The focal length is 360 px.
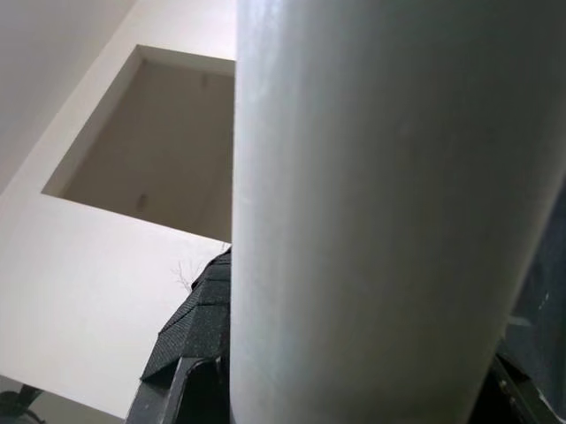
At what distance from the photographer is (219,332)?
6.3 centimetres

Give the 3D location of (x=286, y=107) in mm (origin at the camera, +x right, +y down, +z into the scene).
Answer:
(0, -13, 45)

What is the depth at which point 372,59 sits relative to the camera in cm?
3.9

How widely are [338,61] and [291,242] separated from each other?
2.4 cm

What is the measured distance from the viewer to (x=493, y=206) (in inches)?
1.75

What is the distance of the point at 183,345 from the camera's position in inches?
2.47

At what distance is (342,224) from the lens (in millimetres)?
46

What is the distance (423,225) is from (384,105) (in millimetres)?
16

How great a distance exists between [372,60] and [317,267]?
0.087 feet

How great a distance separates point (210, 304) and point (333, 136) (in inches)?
1.66

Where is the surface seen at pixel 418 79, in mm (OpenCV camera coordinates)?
(14, -14, 38)

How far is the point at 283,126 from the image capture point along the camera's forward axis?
0.150 ft

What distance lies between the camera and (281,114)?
0.149 ft

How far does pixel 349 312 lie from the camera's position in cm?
5.0

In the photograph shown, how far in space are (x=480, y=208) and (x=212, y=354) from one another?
0.046 meters

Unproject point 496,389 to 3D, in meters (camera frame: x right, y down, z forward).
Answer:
(0.037, 0.031, 0.063)

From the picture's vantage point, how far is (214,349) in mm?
61
